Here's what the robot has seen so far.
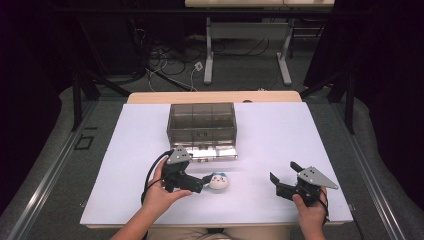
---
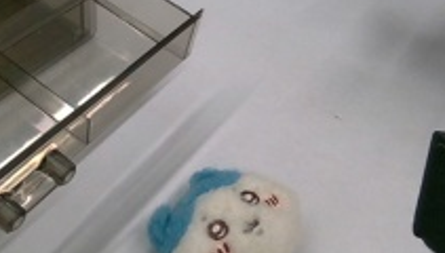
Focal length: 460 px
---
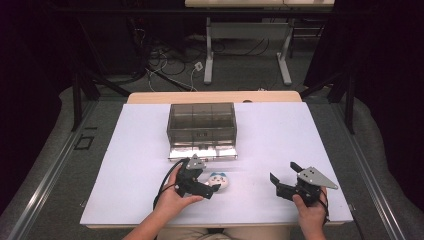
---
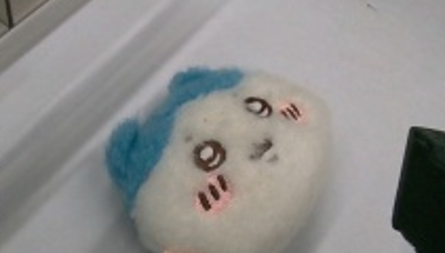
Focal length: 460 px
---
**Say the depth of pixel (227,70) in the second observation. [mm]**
284

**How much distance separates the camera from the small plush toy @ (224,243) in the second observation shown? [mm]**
175

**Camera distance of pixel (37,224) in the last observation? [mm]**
127

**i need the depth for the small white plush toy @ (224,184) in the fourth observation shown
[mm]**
112

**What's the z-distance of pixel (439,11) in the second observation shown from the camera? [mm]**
374

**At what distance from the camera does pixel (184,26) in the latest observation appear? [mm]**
179

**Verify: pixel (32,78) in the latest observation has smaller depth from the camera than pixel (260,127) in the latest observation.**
nope

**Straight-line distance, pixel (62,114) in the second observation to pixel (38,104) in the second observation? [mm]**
14

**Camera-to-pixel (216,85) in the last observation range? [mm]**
131

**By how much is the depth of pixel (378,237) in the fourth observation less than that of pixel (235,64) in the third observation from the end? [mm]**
137

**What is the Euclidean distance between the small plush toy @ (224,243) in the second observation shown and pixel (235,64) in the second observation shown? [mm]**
141

